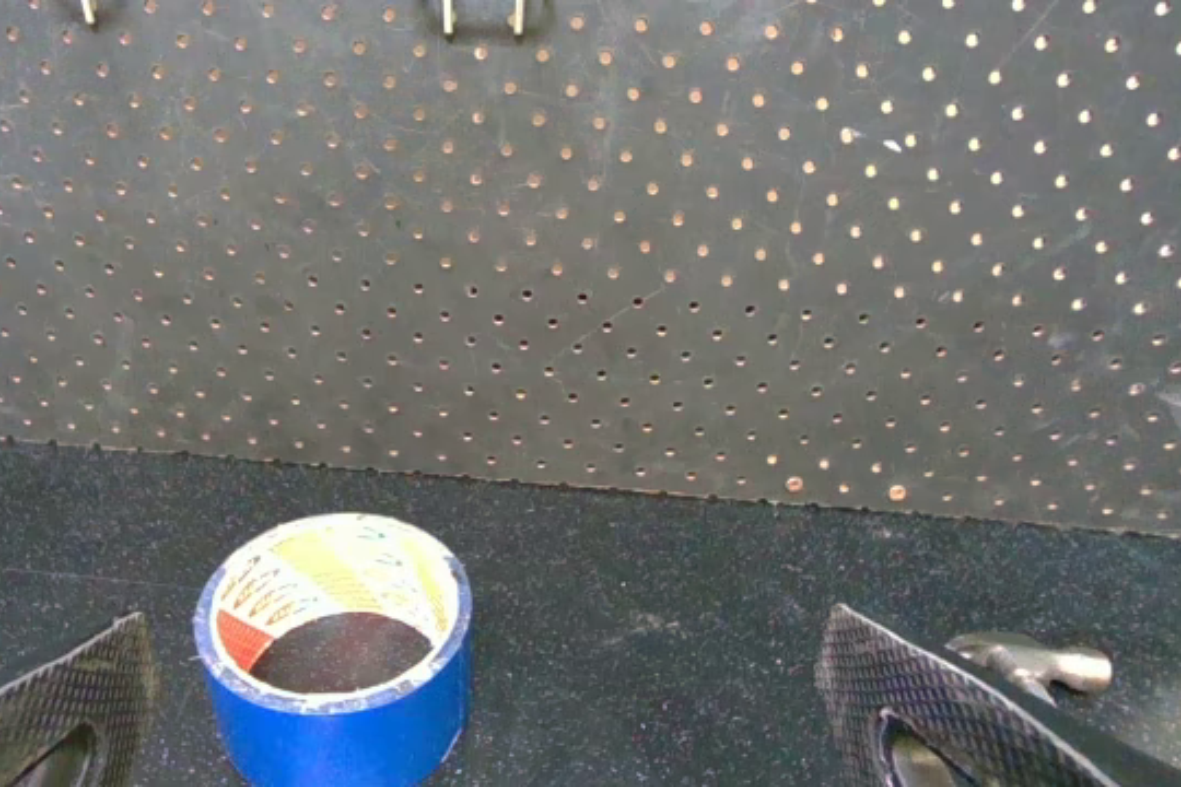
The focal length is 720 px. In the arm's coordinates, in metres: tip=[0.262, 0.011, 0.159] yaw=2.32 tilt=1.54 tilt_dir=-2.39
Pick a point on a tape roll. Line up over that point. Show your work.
Tape roll: at (340, 569)
Spot straight below the gripper: below the picture
Gap right in the picture ~ -0.056 m
Gap up in the picture ~ 0.135 m
Picture right, in the arm's axes = (cos(yaw), sin(yaw)) = (cos(2.32), sin(2.32)) = (-0.681, 0.732)
Picture up, in the arm's axes = (-sin(yaw), cos(yaw)) = (-0.732, -0.681)
Move = gap right * picture right + gap up * picture up = -0.056 * (-0.681, 0.732) + 0.135 * (-0.732, -0.681) = (-0.061, -0.133) m
New position = tip + move = (0.262, 0.011) + (-0.061, -0.133) = (0.201, -0.122) m
Distance to move = sqrt((-0.061)**2 + (-0.133)**2) = 0.146 m
Already lined up (within 0.02 m)? 0.146 >= 0.02, so no
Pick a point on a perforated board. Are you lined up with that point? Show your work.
Perforated board: at (738, 250)
Spot straight below the gripper: below the picture
Gap right in the picture ~ 0.105 m
Gap up in the picture ~ 0.235 m
Picture right, in the arm's axes = (cos(yaw), sin(yaw)) = (cos(2.32), sin(2.32)) = (-0.681, 0.732)
Picture up, in the arm's axes = (-sin(yaw), cos(yaw)) = (-0.732, -0.681)
Move = gap right * picture right + gap up * picture up = 0.105 * (-0.681, 0.732) + 0.235 * (-0.732, -0.681) = (-0.244, -0.083) m
New position = tip + move = (0.262, 0.011) + (-0.244, -0.083) = (0.018, -0.072) m
Distance to move = sqrt((-0.244)**2 + (-0.083)**2) = 0.258 m
Lined up (within 0.02 m)? 0.258 >= 0.02, so no
